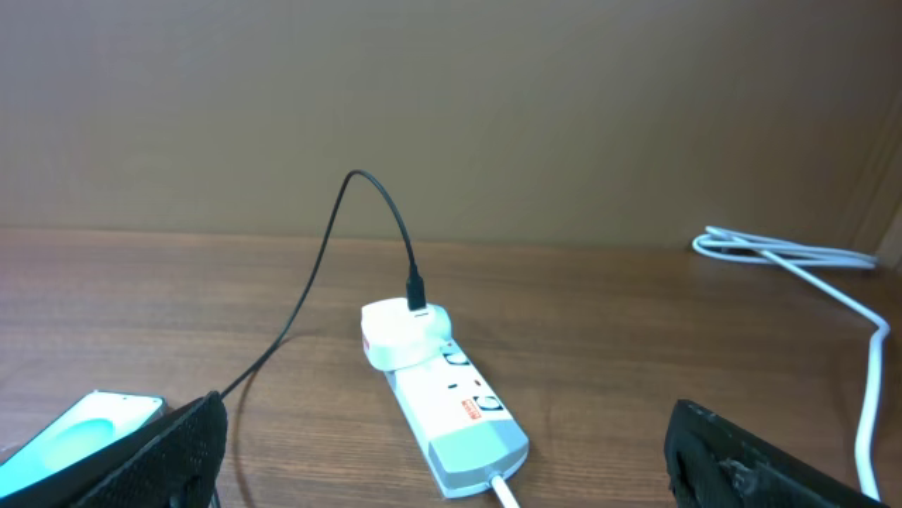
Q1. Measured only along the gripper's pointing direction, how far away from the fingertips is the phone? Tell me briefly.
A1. Roughly 17.6 cm ahead of the tips.

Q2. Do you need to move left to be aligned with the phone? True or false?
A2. True.

